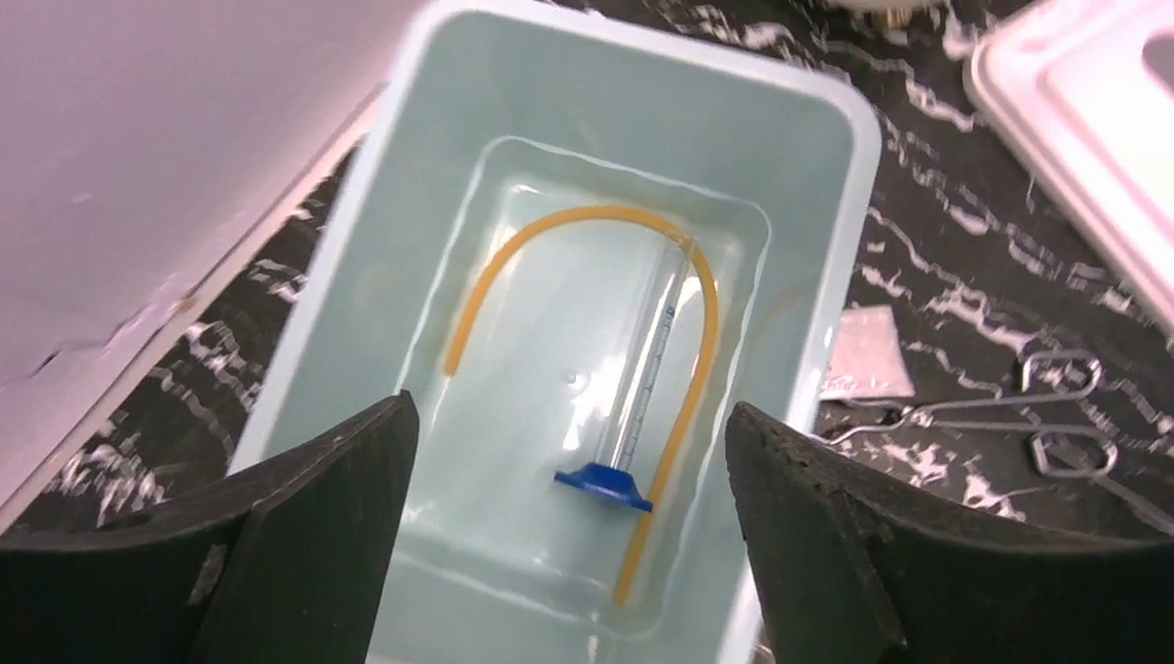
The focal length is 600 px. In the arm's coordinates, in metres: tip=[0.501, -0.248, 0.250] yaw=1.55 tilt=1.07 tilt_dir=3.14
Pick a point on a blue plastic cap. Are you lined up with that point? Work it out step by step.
Blue plastic cap: pixel (597, 477)
Where the gripper would land if lowered vertically: (583, 436)
Offset right in the image ≈ 0.008 m
Offset up in the image ≈ -0.023 m
Image right, in the arm's axes = (cos(yaw), sin(yaw)) = (cos(1.55), sin(1.55)) = (0.021, 1.000)
Image up, in the arm's axes = (-sin(yaw), cos(yaw)) = (-1.000, 0.021)
Move = offset right × image right + offset up × image up = 0.008 × (0.021, 1.000) + (-0.023) × (-1.000, 0.021) = (0.023, 0.008) m
Target = tip + move = (0.501, -0.248) + (0.023, 0.008) = (0.524, -0.240) m
Distance to move = √(0.023² + 0.008²) = 0.024 m
Lined up (within 0.02 m)? 0.024 ≥ 0.02, so no
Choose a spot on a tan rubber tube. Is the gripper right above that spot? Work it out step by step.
Tan rubber tube: pixel (618, 213)
Where the gripper would land if lowered vertically: (583, 436)
Offset right in the image ≈ 0.023 m
Offset up in the image ≈ 0.145 m
Image right, in the arm's axes = (cos(yaw), sin(yaw)) = (cos(1.55), sin(1.55)) = (0.021, 1.000)
Image up, in the arm's axes = (-sin(yaw), cos(yaw)) = (-1.000, 0.021)
Move = offset right × image right + offset up × image up = 0.023 × (0.021, 1.000) + 0.145 × (-1.000, 0.021) = (-0.145, 0.026) m
Target = tip + move = (0.501, -0.248) + (-0.145, 0.026) = (0.356, -0.222) m
Distance to move = √((-0.145)² + 0.026²) = 0.147 m
Lined up (within 0.02 m)? 0.147 ≥ 0.02, so no
